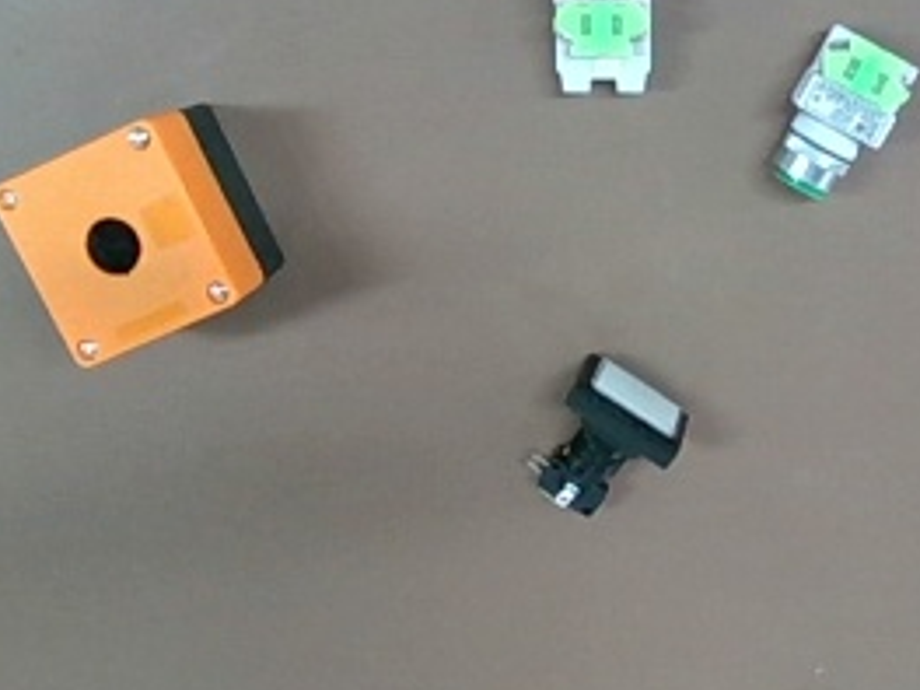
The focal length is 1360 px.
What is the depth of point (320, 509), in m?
0.60
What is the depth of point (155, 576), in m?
0.61
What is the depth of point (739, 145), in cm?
55.4
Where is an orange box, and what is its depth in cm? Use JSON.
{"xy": [141, 236], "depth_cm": 50.7}
